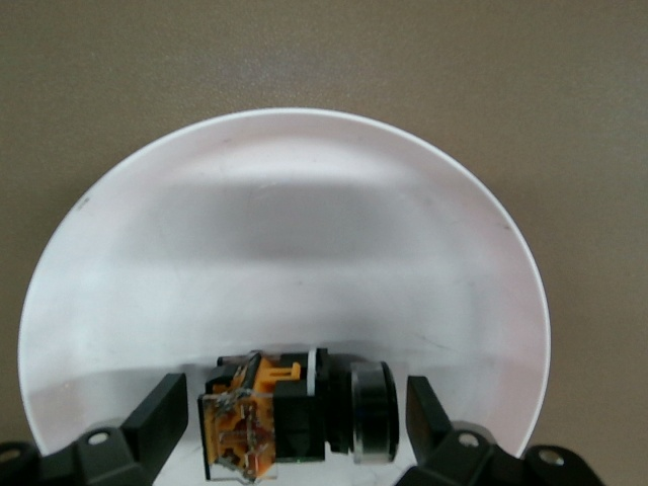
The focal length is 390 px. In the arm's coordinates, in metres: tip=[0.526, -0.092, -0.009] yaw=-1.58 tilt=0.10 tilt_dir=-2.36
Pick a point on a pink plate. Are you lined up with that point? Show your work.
Pink plate: at (282, 253)
Spot straight below the gripper: (300, 387)
Offset right in the image ≈ -0.005 m
Offset up in the image ≈ 0.059 m
Image right, in the arm's axes = (cos(yaw), sin(yaw)) = (cos(-1.58), sin(-1.58)) = (-0.009, -1.000)
Image up, in the arm's axes = (-sin(yaw), cos(yaw)) = (1.000, -0.009)
Move = offset right × image right + offset up × image up = -0.005 × (-0.009, -1.000) + 0.059 × (1.000, -0.009) = (0.059, 0.004) m
Goal = tip + move = (0.526, -0.092) + (0.059, 0.004) = (0.585, -0.088) m
Length of the move = √(0.059² + 0.004²) = 0.059 m
Lined up (within 0.02 m)? 0.059 ≥ 0.02, so no
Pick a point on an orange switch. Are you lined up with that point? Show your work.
Orange switch: at (289, 410)
Spot straight below the gripper: (300, 387)
Offset right in the image ≈ -0.004 m
Offset up in the image ≈ 0.011 m (measured parallel to the ground, though from here the point appears below the landing spot)
Image right, in the arm's axes = (cos(yaw), sin(yaw)) = (cos(-1.58), sin(-1.58)) = (-0.009, -1.000)
Image up, in the arm's axes = (-sin(yaw), cos(yaw)) = (1.000, -0.009)
Move = offset right × image right + offset up × image up = -0.004 × (-0.009, -1.000) + 0.011 × (1.000, -0.009) = (0.011, 0.004) m
Goal = tip + move = (0.526, -0.092) + (0.011, 0.004) = (0.537, -0.088) m
Length of the move = √(0.011² + 0.004²) = 0.012 m
Lined up (within 0.02 m)? 0.012 < 0.02, so yes
